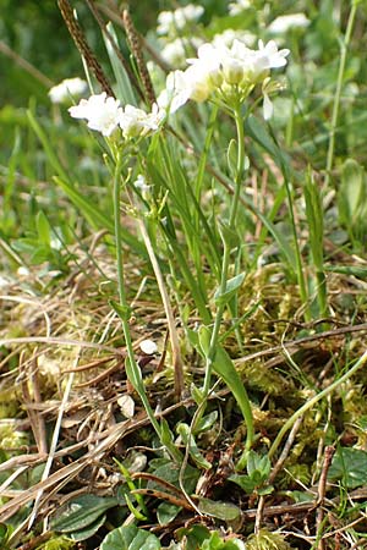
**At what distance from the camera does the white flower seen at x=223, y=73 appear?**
32cm

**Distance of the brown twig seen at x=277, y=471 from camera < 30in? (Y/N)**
Y

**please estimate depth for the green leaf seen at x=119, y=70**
41cm

